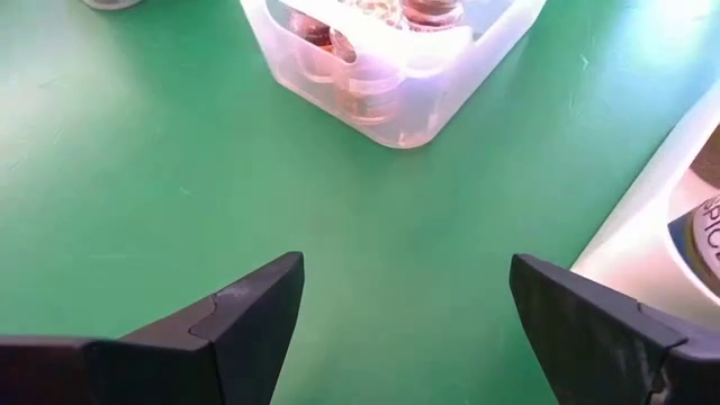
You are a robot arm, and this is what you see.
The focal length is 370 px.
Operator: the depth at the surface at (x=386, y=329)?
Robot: 16.4 cm
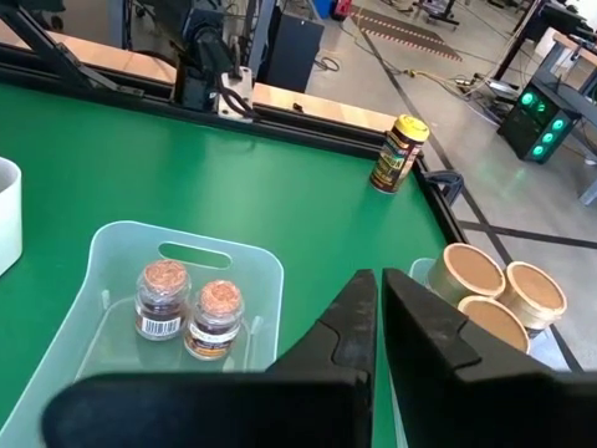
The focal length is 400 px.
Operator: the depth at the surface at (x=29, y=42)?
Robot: 50.6 cm
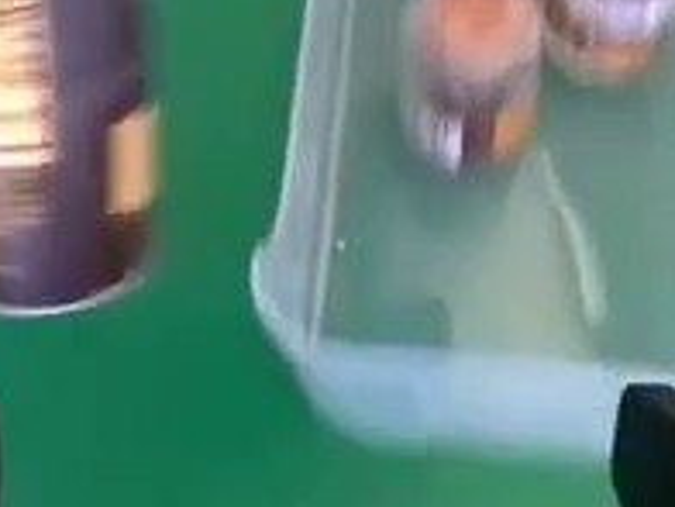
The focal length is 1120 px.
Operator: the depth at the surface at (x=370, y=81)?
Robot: 38.2 cm
